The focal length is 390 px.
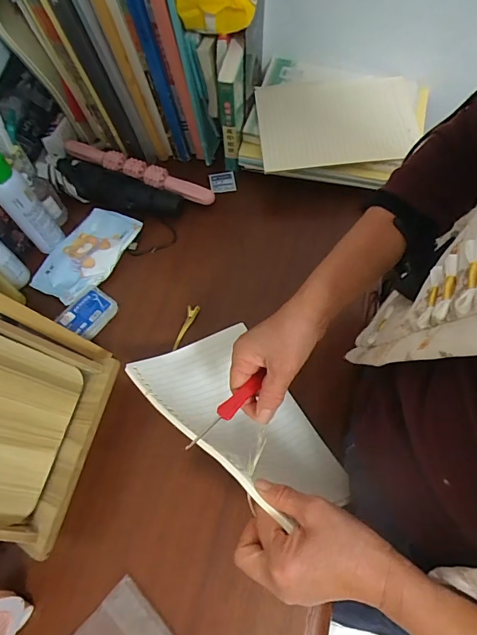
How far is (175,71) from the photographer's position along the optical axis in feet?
1.865

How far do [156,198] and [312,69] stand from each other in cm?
37.0

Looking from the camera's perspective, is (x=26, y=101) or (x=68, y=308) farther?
(x=26, y=101)

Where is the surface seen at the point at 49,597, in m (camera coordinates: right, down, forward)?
(-0.211, 0.313, 0.431)

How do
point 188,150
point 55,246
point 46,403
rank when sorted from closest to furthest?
1. point 46,403
2. point 55,246
3. point 188,150

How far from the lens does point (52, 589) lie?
1.426 feet

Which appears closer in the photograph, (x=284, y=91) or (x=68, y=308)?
(x=68, y=308)

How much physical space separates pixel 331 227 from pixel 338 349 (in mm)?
208

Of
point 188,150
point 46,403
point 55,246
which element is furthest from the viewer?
point 188,150

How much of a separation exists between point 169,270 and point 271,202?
0.711ft

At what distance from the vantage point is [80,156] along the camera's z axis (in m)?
0.670

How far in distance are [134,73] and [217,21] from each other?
13.8 centimetres

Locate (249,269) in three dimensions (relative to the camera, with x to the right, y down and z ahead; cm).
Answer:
(1.8, -8.0, 63.8)

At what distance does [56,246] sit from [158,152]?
25.0cm

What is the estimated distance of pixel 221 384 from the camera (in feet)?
1.609

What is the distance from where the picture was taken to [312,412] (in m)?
0.608

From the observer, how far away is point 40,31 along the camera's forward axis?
531 millimetres

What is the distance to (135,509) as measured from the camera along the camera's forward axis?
0.468 metres

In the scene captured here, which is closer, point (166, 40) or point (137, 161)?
point (166, 40)

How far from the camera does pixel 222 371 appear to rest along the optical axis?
1.656ft

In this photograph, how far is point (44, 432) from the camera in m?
0.427

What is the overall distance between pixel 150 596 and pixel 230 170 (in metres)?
0.635

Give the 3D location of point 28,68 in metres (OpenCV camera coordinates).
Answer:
(-0.335, -0.397, 0.614)
